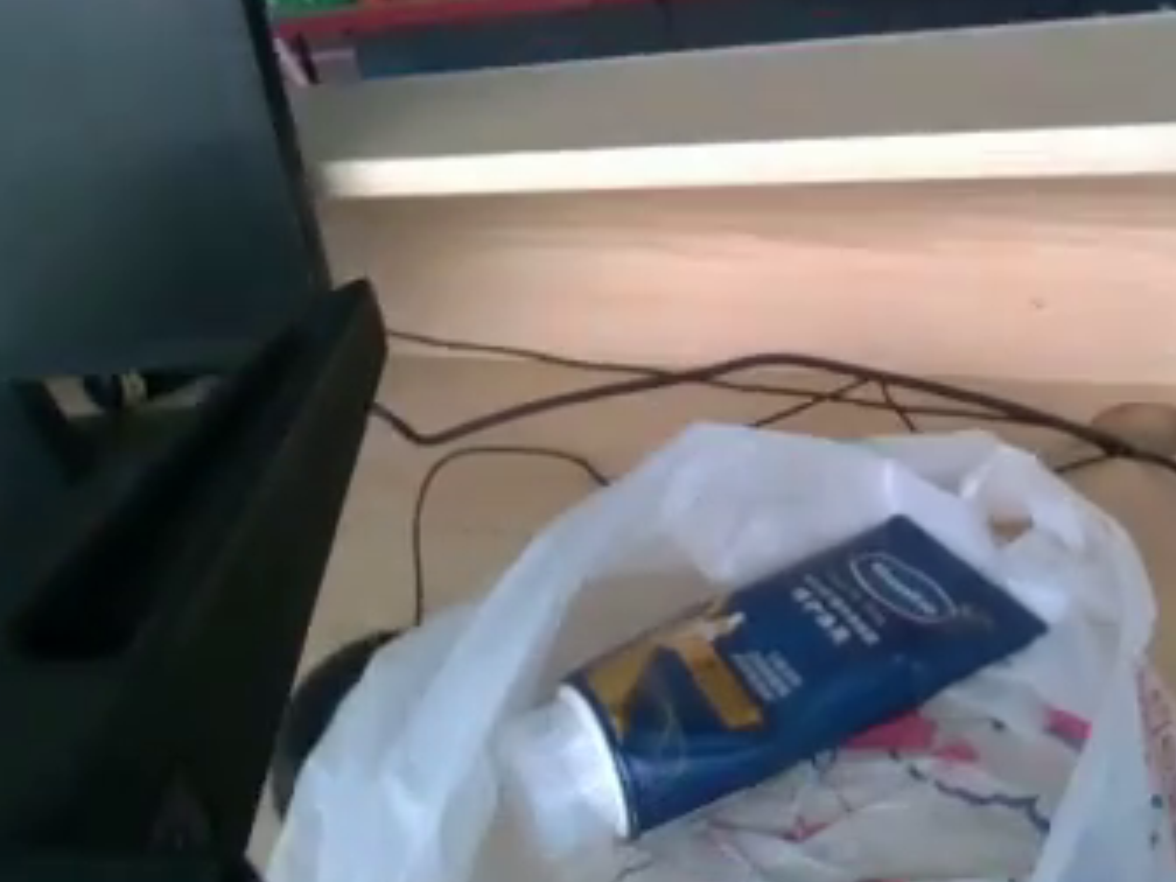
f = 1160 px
(1) How wide is the tube near (x=792, y=659) where the fingers would close on it?
Solution: The tube near (x=792, y=659): about 68 millimetres.
(2) depth from camera for the bag near (x=869, y=845)
Solution: That's 382 millimetres.
